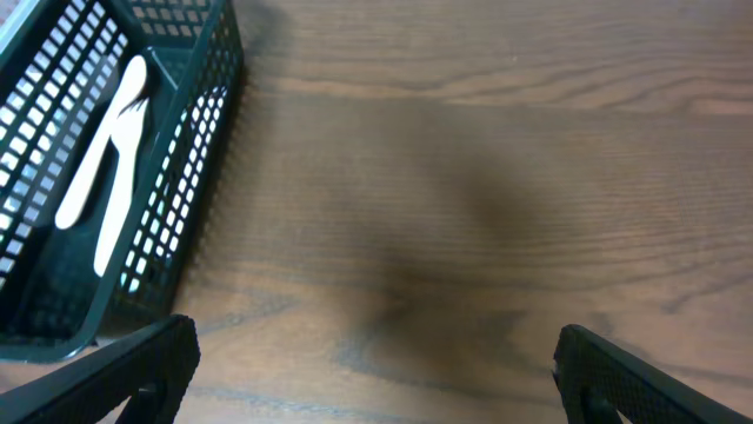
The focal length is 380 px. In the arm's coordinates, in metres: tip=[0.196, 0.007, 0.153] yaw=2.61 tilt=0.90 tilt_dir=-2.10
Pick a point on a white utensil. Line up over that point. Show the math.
White utensil: pixel (106, 130)
Spot straight below the gripper: (375, 383)
Error right in the image ≈ -0.222 m
Error up in the image ≈ 0.188 m
Image right, in the arm's axes = (cos(yaw), sin(yaw)) = (cos(2.61), sin(2.61)) = (-0.862, 0.507)
Image up, in the arm's axes = (-sin(yaw), cos(yaw)) = (-0.507, -0.862)
Move = error right × image right + error up × image up = -0.222 × (-0.862, 0.507) + 0.188 × (-0.507, -0.862) = (0.096, -0.275) m
Goal = tip + move = (0.196, 0.007) + (0.096, -0.275) = (0.292, -0.268) m
Length of the move = √(0.096² + (-0.275)²) = 0.291 m
Lined up already (within 0.02 m)? 0.291 ≥ 0.02, so no
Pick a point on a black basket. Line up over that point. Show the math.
Black basket: pixel (188, 140)
Spot straight below the gripper: (375, 383)
Error right in the image ≈ -0.126 m
Error up in the image ≈ 0.147 m
Image right, in the arm's axes = (cos(yaw), sin(yaw)) = (cos(2.61), sin(2.61)) = (-0.862, 0.507)
Image up, in the arm's axes = (-sin(yaw), cos(yaw)) = (-0.507, -0.862)
Move = error right × image right + error up × image up = -0.126 × (-0.862, 0.507) + 0.147 × (-0.507, -0.862) = (0.034, -0.191) m
Goal = tip + move = (0.196, 0.007) + (0.034, -0.191) = (0.230, -0.184) m
Length of the move = √(0.034² + (-0.191)²) = 0.194 m
Lined up already (within 0.02 m)? 0.194 ≥ 0.02, so no
